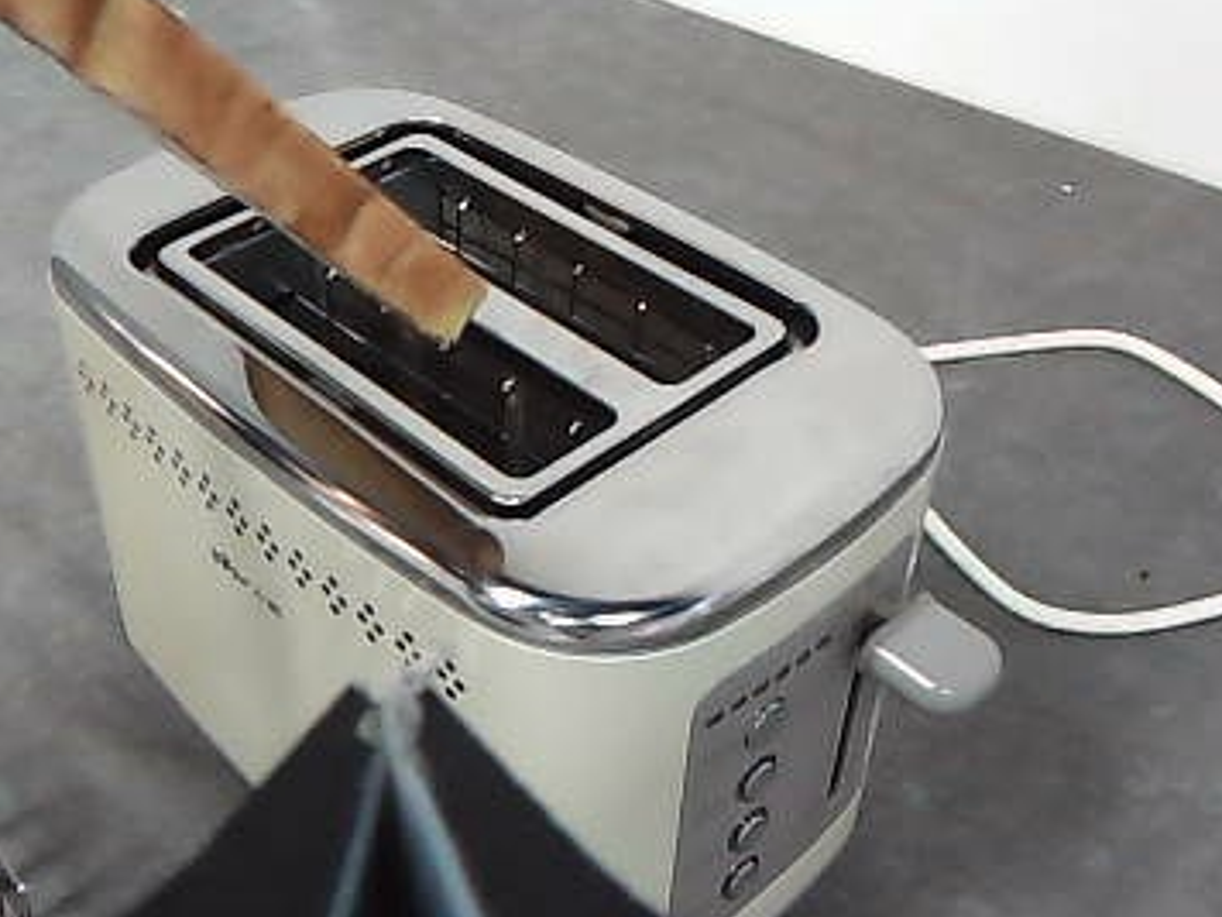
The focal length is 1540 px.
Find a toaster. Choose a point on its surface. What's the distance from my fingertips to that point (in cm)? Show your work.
Where the fingertips would meet: at (406, 719), depth: about 13.4 cm
Toaster: at (417, 599), depth: about 35.0 cm
Ahead = object depth - fingertip depth = 35.0 - 13.4 = 21.6 cm
Right of the fingertips: about 0.2 cm
Down from the fingertips: about 1.5 cm
Distance = sqrt(ahead^2 + right^2 + down^2) = sqrt(21.6^2 + 0.2^2 + 1.5^2) = 21.7 cm
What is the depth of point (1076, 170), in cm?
79.0
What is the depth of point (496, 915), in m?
0.090
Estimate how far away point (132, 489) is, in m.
0.462
